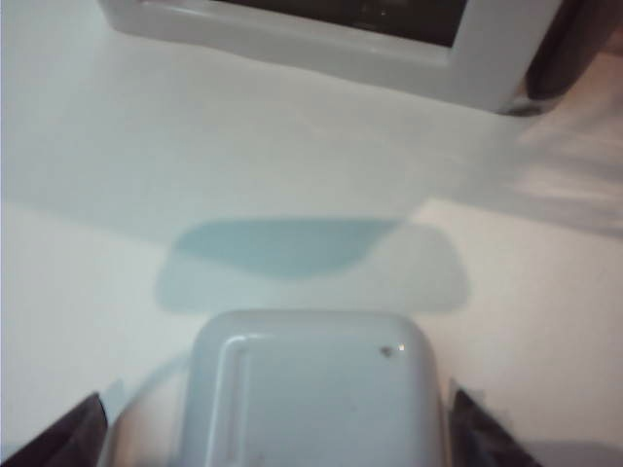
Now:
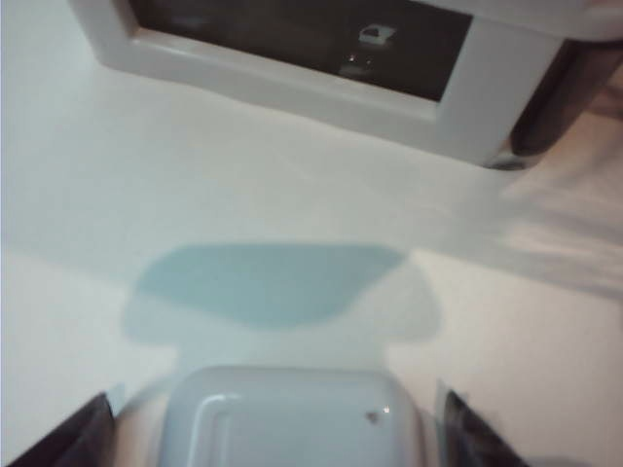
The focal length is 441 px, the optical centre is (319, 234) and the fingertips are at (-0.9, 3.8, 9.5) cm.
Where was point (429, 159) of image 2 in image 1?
[443, 110]
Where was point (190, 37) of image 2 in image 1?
out of view
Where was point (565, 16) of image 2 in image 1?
out of view
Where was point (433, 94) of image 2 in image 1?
[445, 41]
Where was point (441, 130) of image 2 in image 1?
[454, 78]
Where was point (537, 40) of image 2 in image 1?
out of view
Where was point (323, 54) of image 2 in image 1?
[337, 7]
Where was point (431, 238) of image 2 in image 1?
[447, 189]
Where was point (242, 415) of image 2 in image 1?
[263, 352]
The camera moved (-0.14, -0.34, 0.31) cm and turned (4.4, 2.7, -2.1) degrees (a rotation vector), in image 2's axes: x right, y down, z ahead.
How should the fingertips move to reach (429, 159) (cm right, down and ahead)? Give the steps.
Match in image 1: (443, 110)
Lens distortion: small, but there's too little parallax to triangulate reliably
Estimated depth ≈ 13.9 cm
Right of the camera = (x − centre x) × depth ÷ focal length = (429 − 319) × 13.9 ÷ 441 = 3.5 cm
Down from the camera = (y − centre y) × depth ÷ focal length = (159 − 234) × 13.9 ÷ 441 = -2.4 cm
Offset = (right, down, depth) − fingertips = (3.5, -2.4, 13.9) − (-0.9, 3.8, 9.5) = (4.4, -6.2, 4.4) cm
Is that point where the fingertips would close? no
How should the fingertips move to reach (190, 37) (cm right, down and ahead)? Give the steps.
Match in image 1: out of view, so can't triangulate
Estimated depth ≈ 13.9 cm
Right of the camera = (x − centre x) × depth ÷ focal length = (190 − 319) × 13.9 ÷ 441 = -4.1 cm
Down from the camera = (y − centre y) × depth ÷ focal length = (37 − 234) × 13.9 ÷ 441 = -6.2 cm
Offset = (right, down, depth) − fingertips = (-4.1, -6.2, 13.9) − (-0.9, 3.8, 9.5) = (-3.2, -10.0, 4.4) cm
Is that point where the fingertips would close? no
